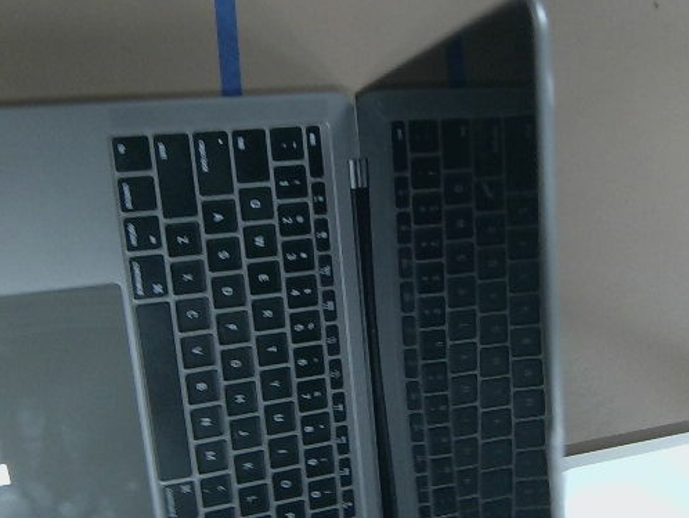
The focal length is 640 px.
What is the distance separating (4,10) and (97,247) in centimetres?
11.6

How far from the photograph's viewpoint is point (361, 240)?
34.3cm

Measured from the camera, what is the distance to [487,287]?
360mm

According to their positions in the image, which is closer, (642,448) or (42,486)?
(42,486)

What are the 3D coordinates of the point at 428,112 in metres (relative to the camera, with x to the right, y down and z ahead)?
(0.045, -0.079, 0.343)

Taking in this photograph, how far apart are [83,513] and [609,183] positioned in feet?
1.109

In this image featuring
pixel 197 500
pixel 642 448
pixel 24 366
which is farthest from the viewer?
pixel 642 448

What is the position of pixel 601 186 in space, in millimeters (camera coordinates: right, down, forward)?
(151, -43, 368)

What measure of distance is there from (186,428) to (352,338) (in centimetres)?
9.7

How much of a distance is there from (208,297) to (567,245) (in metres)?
0.205

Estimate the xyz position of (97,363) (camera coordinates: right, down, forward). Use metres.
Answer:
(-0.122, 0.052, 0.326)

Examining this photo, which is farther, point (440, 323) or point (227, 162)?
point (440, 323)

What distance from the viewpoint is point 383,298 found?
35.1 centimetres

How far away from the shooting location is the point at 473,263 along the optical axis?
357mm

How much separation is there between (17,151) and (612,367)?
0.346 meters

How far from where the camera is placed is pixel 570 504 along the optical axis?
0.374 metres

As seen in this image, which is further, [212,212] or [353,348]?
[353,348]

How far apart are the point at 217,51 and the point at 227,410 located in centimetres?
18.3

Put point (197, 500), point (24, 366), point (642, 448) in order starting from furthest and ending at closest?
point (642, 448) > point (197, 500) > point (24, 366)

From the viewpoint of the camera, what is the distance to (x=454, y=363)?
0.363 m

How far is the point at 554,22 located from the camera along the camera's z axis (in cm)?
35.1

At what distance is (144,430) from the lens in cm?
33.5

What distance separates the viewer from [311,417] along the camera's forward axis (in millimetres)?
350
